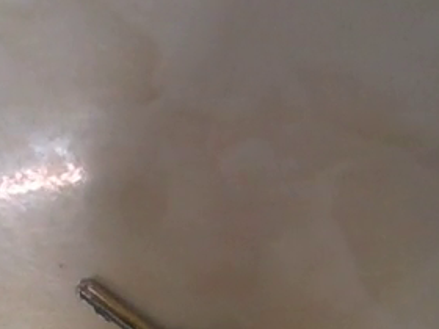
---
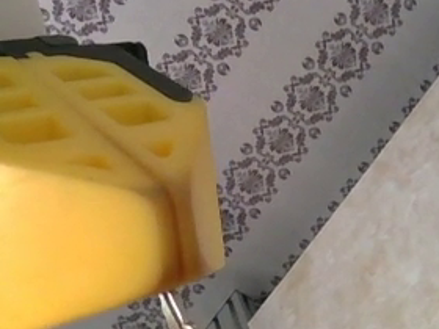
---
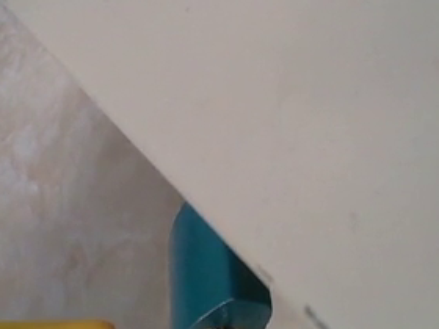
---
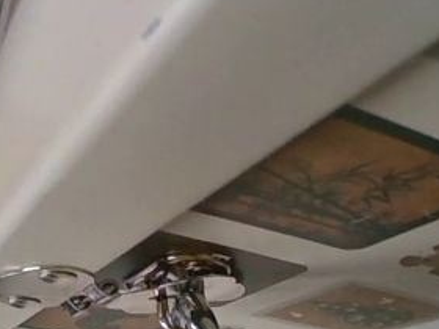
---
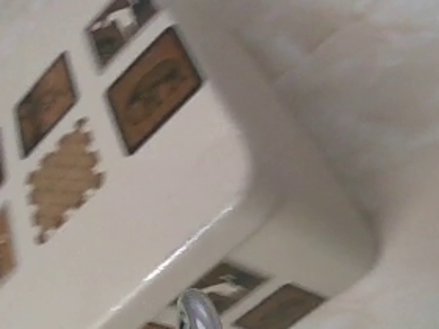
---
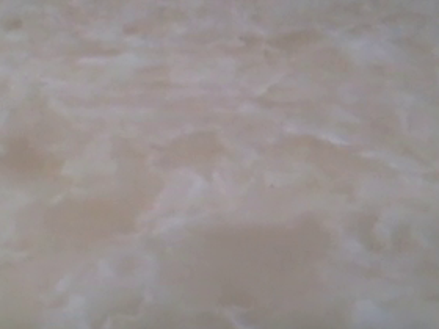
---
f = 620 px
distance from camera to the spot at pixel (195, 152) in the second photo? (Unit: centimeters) Around 10 cm
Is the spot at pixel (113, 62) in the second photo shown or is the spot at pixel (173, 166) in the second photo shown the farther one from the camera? The spot at pixel (113, 62) in the second photo shown
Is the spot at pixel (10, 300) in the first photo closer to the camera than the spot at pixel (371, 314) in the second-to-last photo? Yes
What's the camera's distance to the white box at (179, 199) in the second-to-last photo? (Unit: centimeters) Around 19 cm
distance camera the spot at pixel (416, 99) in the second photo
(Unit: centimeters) Around 73 cm
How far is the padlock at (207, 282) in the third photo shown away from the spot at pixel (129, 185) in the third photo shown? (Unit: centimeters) Around 15 cm
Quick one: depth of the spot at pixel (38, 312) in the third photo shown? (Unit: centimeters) Around 28 cm
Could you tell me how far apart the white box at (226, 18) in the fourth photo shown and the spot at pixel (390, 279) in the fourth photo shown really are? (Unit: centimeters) Around 7 cm
